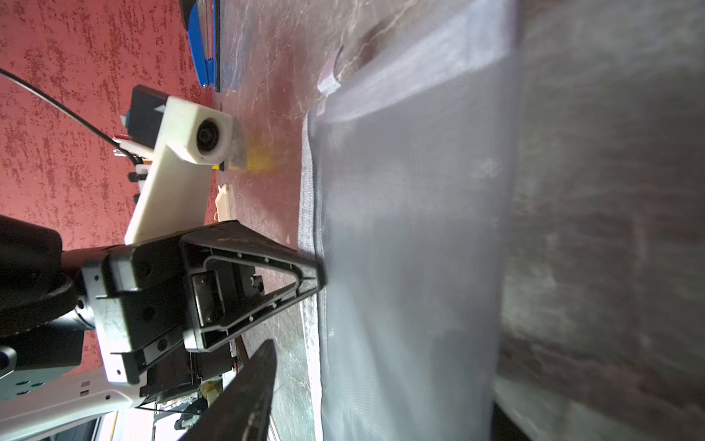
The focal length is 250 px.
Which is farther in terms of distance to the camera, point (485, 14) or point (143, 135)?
point (143, 135)

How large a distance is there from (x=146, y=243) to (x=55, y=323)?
0.402ft

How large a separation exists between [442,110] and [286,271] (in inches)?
4.37

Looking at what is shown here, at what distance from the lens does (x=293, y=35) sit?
0.185 meters

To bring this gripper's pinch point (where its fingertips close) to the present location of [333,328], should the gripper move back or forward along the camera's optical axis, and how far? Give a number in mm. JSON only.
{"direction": "forward", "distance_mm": 68}

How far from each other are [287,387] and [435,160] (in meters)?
0.266

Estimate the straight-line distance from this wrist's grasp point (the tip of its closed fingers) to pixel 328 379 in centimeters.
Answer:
10.0

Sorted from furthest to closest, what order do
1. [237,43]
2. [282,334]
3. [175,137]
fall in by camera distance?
[237,43]
[282,334]
[175,137]

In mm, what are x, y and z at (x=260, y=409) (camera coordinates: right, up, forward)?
(-29, -60, 81)

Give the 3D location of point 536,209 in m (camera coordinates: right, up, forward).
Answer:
(0.051, 0.002, 0.066)

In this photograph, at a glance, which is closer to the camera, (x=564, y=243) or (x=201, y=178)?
(x=564, y=243)

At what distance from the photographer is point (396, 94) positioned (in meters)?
0.101

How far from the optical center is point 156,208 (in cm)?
14.9

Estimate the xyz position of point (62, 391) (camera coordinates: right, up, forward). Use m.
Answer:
(-0.381, -0.220, 0.329)

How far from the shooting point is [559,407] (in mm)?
65

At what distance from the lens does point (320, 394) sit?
0.620 feet

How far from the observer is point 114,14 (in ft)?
1.740

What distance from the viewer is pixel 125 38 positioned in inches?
21.48

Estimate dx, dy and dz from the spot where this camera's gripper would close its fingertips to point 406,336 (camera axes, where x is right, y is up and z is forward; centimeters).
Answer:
(2.5, 0.1, 1.4)

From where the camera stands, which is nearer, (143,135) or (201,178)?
(143,135)

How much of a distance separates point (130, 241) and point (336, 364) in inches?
5.63

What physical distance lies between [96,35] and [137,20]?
0.284ft

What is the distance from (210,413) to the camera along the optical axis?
0.062m

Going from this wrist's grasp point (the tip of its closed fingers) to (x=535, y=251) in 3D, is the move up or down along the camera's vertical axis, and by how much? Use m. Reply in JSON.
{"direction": "up", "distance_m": 0.042}

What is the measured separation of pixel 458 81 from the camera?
79 millimetres

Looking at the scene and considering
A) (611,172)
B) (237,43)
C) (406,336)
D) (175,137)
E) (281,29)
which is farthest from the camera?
(237,43)

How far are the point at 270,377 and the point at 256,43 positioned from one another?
29.7 cm
